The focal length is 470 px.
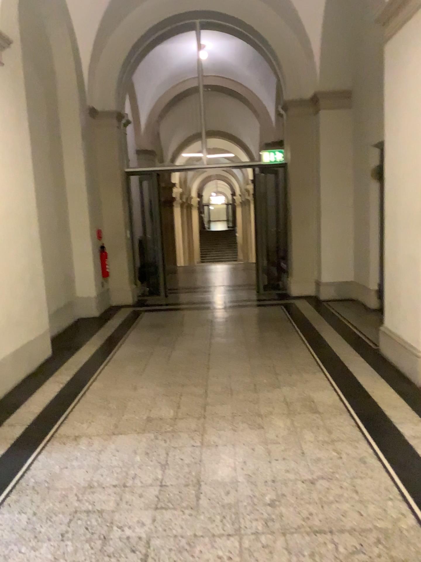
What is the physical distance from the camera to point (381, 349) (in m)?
4.30

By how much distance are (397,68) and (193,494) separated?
3.56 m

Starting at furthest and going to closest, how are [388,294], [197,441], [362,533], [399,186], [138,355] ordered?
[138,355] → [388,294] → [399,186] → [197,441] → [362,533]

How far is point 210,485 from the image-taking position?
2439 mm

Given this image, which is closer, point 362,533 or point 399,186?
point 362,533

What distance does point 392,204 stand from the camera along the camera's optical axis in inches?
158

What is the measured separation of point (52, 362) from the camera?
4.59 m

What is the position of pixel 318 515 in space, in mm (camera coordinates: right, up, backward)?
(496, -1100, -2166)

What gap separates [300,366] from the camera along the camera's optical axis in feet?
13.7

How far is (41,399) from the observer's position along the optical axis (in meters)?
3.71

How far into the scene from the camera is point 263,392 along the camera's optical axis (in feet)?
11.9

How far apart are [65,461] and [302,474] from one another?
1.37 metres

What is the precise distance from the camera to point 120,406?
3.50 meters

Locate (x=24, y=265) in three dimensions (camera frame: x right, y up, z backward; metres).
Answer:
(-1.78, 0.13, -4.43)

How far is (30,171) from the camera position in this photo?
4582mm

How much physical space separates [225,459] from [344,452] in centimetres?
69

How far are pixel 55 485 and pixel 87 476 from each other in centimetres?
17

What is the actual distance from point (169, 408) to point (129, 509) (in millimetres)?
1171

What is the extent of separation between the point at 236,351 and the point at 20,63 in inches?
136

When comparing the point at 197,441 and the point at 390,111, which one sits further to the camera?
the point at 390,111

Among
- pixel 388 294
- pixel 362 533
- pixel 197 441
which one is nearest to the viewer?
pixel 362 533

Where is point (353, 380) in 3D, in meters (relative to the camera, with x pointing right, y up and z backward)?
(1.15, -0.81, -3.78)

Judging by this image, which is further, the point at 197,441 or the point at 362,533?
the point at 197,441
